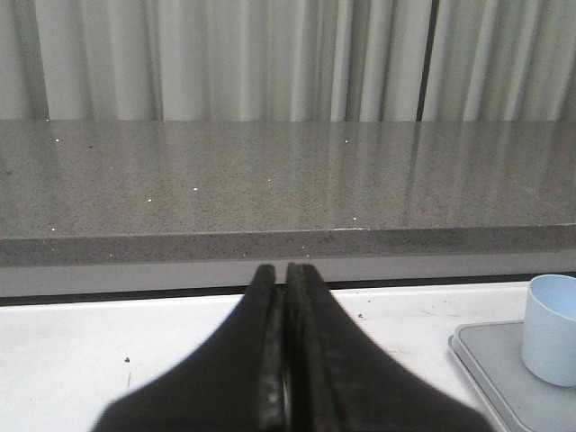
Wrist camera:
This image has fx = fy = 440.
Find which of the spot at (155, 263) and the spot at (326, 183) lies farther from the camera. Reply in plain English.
I think the spot at (326, 183).
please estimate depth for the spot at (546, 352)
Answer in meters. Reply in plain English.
Roughly 0.405 metres from the viewpoint.
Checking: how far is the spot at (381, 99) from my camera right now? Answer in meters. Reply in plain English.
Looks like 1.258 metres.
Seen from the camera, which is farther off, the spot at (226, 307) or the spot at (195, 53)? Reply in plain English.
The spot at (195, 53) is farther.
